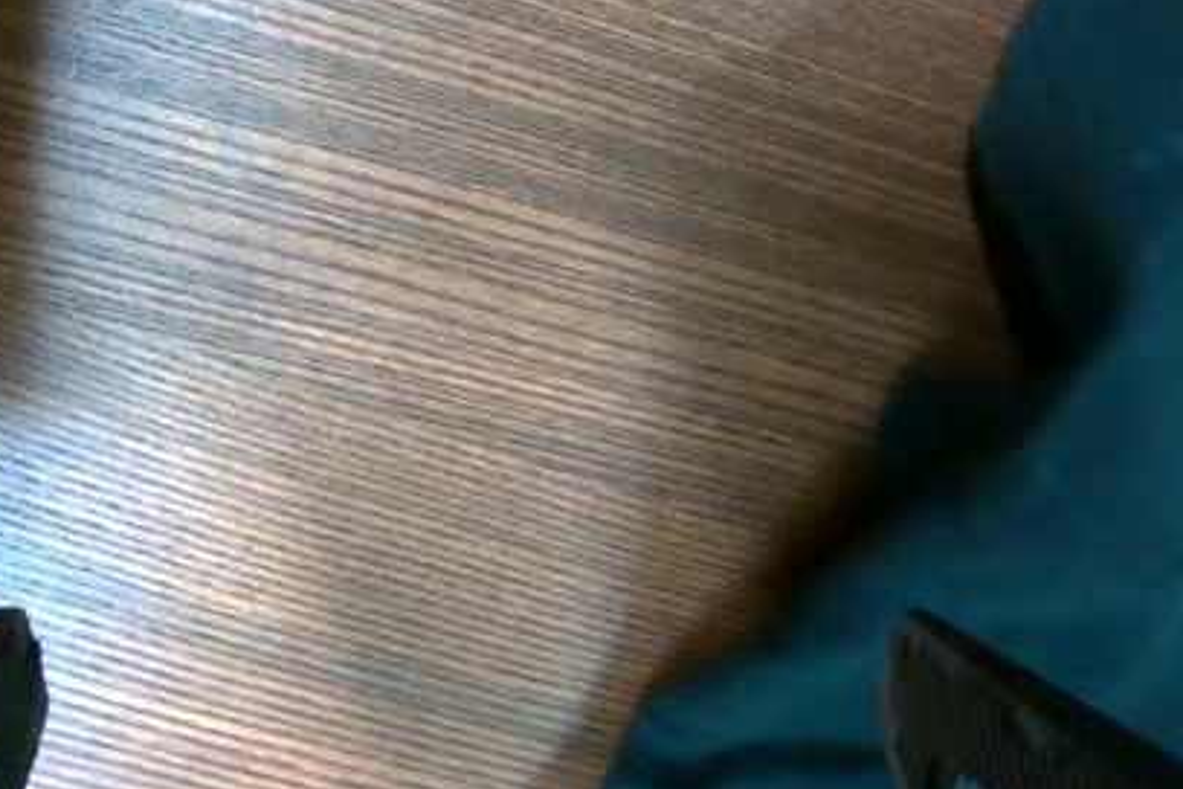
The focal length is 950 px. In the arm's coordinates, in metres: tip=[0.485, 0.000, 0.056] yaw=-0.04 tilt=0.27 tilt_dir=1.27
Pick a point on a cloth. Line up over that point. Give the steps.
Cloth: at (1140, 523)
Spot straight below the gripper: (433, 449)
Error right in the picture ≈ 0.131 m
Error up in the picture ≈ -0.017 m
Picture right, in the arm's axes = (cos(yaw), sin(yaw)) = (cos(-0.04), sin(-0.04)) = (0.999, -0.040)
Picture up, in the arm's axes = (-sin(yaw), cos(yaw)) = (0.040, 0.999)
Move = error right × picture right + error up × picture up = 0.131 × (0.999, -0.040) + (-0.017) × (0.040, 0.999) = (0.130, -0.022) m
New position = tip + move = (0.485, 0.000) + (0.130, -0.022) = (0.615, -0.022) m
Length of the move = √(0.130² + (-0.022)²) = 0.132 m
Lined up to begin with (within 0.02 m)? 0.132 ≥ 0.02, so no
